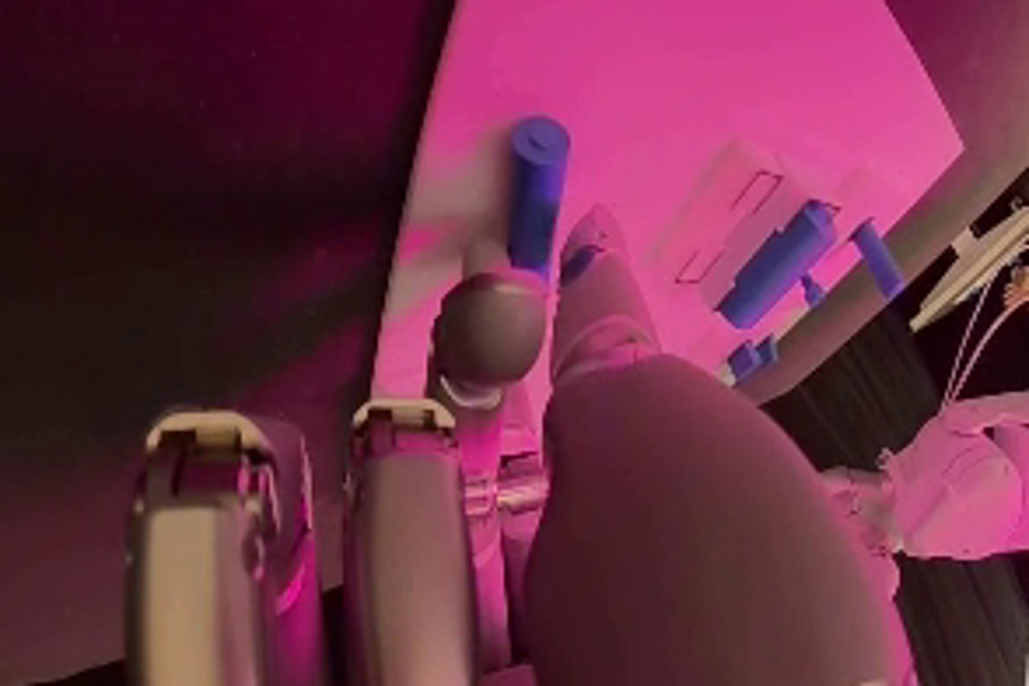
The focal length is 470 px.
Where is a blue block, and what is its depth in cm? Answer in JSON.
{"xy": [771, 271], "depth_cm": 19.5}
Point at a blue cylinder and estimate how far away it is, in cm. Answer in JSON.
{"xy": [540, 148], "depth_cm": 10.8}
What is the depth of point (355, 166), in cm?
9.8
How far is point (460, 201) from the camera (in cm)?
11.8
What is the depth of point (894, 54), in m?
0.16
